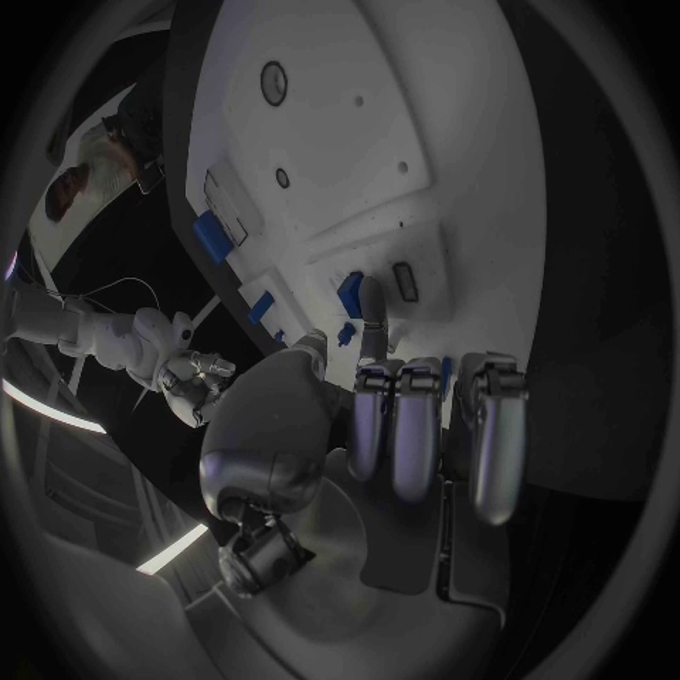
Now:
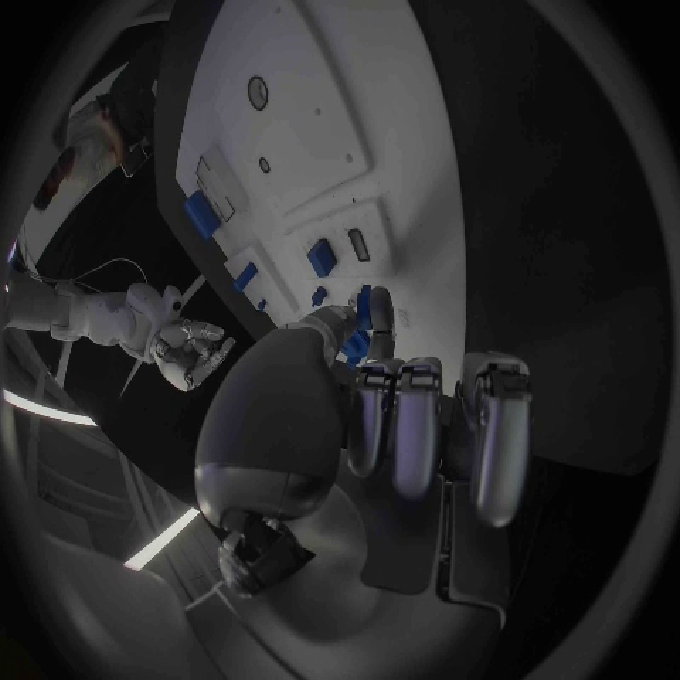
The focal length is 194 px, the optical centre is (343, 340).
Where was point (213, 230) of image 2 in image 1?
[225, 253]
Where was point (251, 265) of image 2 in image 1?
[267, 294]
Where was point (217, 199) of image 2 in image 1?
[227, 220]
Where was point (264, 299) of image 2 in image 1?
[281, 330]
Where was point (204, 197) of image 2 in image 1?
[215, 217]
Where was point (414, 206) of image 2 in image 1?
[484, 236]
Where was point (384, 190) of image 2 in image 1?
[445, 213]
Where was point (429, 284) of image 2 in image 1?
[489, 330]
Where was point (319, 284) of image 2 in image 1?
[347, 320]
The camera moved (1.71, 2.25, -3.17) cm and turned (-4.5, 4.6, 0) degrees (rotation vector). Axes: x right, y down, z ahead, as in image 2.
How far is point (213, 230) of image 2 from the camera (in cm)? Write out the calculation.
Same point in image 1: (225, 253)
Lens distortion: too large to triangulate
Depth by eye ≈ 24.5 cm
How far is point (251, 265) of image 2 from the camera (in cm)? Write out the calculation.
Same point in image 1: (267, 294)
Lens distortion: too large to triangulate
Depth by eye ≈ 25.9 cm
